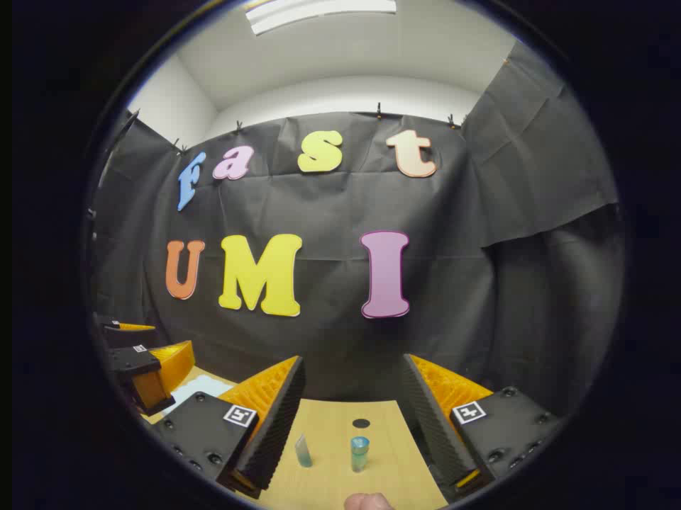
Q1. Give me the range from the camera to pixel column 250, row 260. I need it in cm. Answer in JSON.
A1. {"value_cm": 92.7}

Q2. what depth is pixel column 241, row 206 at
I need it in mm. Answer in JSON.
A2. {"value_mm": 998}

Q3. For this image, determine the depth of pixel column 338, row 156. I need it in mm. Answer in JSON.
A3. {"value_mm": 993}

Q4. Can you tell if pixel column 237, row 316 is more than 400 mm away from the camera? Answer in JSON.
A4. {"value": true}

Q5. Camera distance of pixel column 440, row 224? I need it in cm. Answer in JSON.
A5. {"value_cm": 86.7}

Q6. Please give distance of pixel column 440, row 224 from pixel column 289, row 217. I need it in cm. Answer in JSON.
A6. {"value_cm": 61.2}

